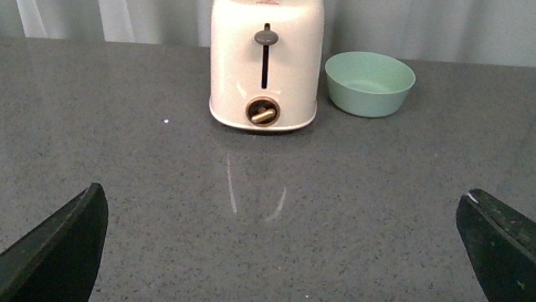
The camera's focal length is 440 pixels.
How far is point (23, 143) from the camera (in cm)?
53.3
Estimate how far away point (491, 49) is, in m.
0.728
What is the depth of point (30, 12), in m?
0.759
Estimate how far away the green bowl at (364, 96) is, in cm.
59.7
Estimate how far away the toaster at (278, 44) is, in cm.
48.4
